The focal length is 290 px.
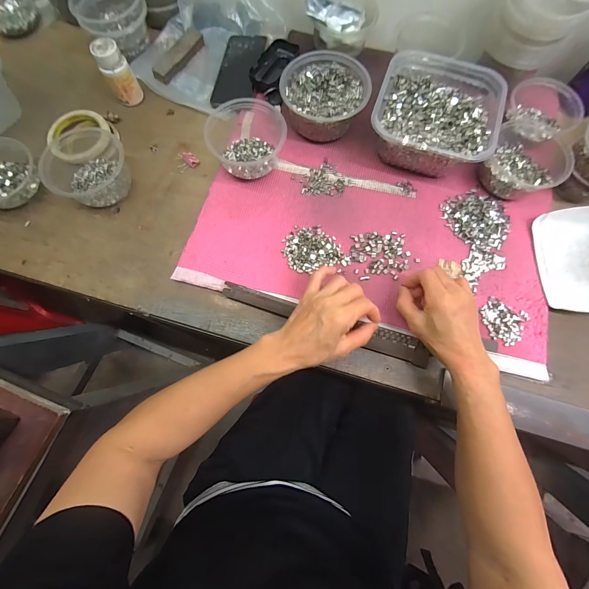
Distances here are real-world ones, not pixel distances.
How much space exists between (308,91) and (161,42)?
0.320 metres

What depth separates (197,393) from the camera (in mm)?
320

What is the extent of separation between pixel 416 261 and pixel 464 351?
15.4cm

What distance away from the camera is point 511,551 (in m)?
0.268

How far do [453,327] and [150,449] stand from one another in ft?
1.146

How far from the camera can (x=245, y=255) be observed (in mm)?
428

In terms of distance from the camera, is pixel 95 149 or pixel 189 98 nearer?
pixel 95 149

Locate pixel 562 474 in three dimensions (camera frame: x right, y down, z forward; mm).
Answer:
(701, 471, 754)

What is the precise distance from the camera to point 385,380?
1.280 feet

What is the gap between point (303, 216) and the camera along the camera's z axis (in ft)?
1.456

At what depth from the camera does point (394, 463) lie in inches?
19.02

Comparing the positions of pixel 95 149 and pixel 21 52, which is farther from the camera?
pixel 21 52

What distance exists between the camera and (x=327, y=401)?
0.500 meters

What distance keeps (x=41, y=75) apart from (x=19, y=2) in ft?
0.552

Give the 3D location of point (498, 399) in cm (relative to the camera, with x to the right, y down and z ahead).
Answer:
(22.1, 11.4, 31.1)

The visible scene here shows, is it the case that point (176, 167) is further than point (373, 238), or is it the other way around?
point (176, 167)

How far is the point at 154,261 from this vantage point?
43.3 centimetres

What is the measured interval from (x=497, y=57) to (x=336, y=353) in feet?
1.838

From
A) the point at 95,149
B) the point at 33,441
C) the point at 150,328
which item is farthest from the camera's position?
the point at 150,328

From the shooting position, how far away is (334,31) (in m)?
0.476

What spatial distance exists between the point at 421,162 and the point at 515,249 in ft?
0.622

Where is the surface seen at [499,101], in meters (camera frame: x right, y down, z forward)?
(0.297, -0.280, 0.418)

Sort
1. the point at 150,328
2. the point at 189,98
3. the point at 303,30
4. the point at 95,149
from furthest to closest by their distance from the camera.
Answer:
the point at 150,328 → the point at 303,30 → the point at 189,98 → the point at 95,149
